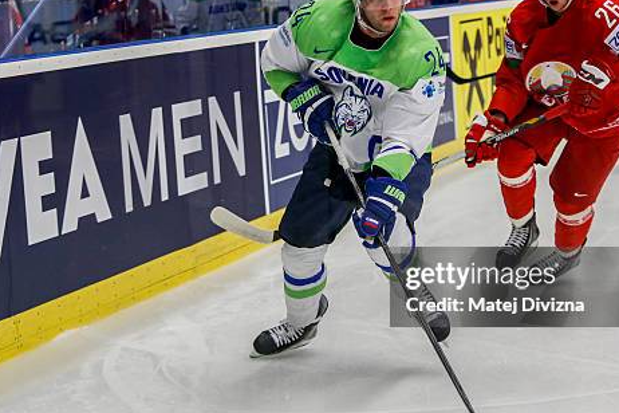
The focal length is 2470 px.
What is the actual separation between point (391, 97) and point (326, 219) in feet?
1.80

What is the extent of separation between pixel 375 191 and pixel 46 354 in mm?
1658

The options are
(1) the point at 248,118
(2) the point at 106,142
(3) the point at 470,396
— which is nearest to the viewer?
(3) the point at 470,396

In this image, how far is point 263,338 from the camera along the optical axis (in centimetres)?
782

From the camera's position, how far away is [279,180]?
11.0 meters

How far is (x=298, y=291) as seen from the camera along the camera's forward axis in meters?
7.71

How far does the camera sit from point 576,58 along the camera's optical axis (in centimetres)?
869

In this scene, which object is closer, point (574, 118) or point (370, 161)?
point (370, 161)

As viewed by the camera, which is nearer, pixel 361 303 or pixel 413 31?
pixel 413 31

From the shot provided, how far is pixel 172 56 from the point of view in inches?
377

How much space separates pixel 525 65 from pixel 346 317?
3.78 ft

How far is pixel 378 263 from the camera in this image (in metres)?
7.82

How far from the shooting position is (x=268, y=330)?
791cm

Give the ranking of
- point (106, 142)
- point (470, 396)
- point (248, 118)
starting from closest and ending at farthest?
point (470, 396) → point (106, 142) → point (248, 118)

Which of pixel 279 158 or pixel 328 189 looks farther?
pixel 279 158

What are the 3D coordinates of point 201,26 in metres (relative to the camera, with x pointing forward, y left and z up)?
(10.51, 0.46, 0.77)

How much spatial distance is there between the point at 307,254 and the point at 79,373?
2.57ft

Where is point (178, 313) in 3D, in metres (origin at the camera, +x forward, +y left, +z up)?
(8.86, 0.47, -0.38)

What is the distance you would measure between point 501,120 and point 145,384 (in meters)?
2.28

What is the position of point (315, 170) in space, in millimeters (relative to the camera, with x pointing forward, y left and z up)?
(7535, -18, 108)

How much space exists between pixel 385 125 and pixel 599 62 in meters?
1.71

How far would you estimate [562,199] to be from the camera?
917 cm

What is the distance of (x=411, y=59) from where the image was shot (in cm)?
697
